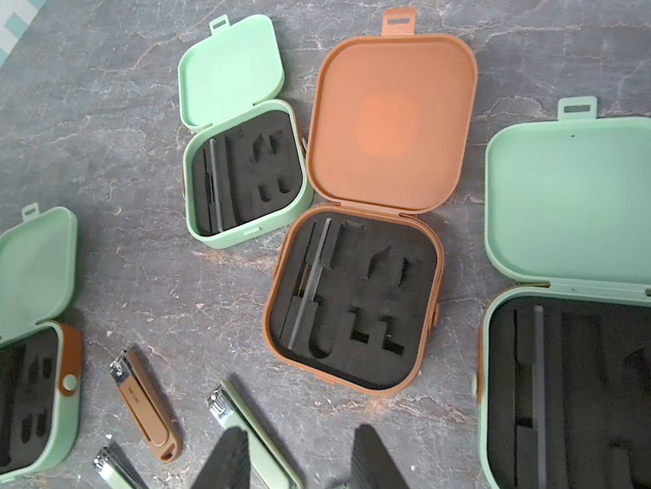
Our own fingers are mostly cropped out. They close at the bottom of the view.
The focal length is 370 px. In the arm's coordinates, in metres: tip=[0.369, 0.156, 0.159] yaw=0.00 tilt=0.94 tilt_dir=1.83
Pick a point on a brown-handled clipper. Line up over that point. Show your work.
Brown-handled clipper: pixel (139, 392)
Spot straight below the gripper: (382, 445)
Offset right in the image: about -0.174 m
Offset up in the image: about 0.029 m
Image right, in the arm's axes = (cos(yaw), sin(yaw)) = (cos(0.00), sin(0.00)) = (1.000, 0.000)
Image up, in the arm's axes = (-sin(yaw), cos(yaw)) = (0.000, 1.000)
Move = offset right * image right + offset up * image up = -0.174 * (1.000, 0.000) + 0.029 * (0.000, 1.000) = (-0.174, 0.029) m
New position = tip + move = (0.369, 0.156) + (-0.174, 0.029) = (0.195, 0.185) m
Distance to move = sqrt((-0.174)^2 + 0.029^2) = 0.176 m
Lined up already (within 0.02 m)? 0.176 >= 0.02, so no
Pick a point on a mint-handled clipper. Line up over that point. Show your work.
Mint-handled clipper: pixel (230, 410)
Spot straight below the gripper: (382, 445)
Offset right in the image: about -0.099 m
Offset up in the image: about 0.017 m
Image right, in the arm's axes = (cos(yaw), sin(yaw)) = (cos(0.00), sin(0.00)) = (1.000, 0.000)
Image up, in the arm's axes = (-sin(yaw), cos(yaw)) = (0.000, 1.000)
Move = offset right * image right + offset up * image up = -0.099 * (1.000, 0.000) + 0.017 * (0.000, 1.000) = (-0.099, 0.017) m
New position = tip + move = (0.369, 0.156) + (-0.099, 0.017) = (0.270, 0.173) m
Distance to move = sqrt((-0.099)^2 + 0.017^2) = 0.100 m
Lined up already (within 0.02 m)? 0.100 >= 0.02, so no
